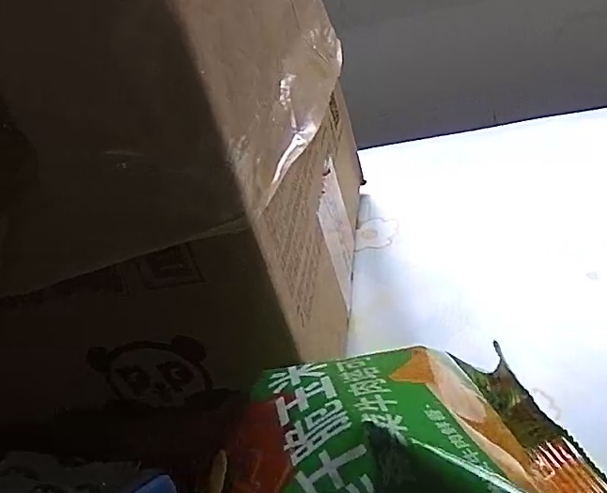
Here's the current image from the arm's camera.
The camera is separated from pixel (378,24) by 146.3 centimeters.
The segment joining the cardboard box @ (3,61) and pixel (209,136) has a length of 6.3 centimeters.
The cardboard box @ (3,61) is at a depth of 17.7 centimeters.
Of pixel (196,438) and pixel (368,400), nearest the camera position is pixel (368,400).
The camera sees pixel (209,136) at a depth of 18.7 centimeters.
The camera depth at pixel (493,64) is 150.5 centimeters.
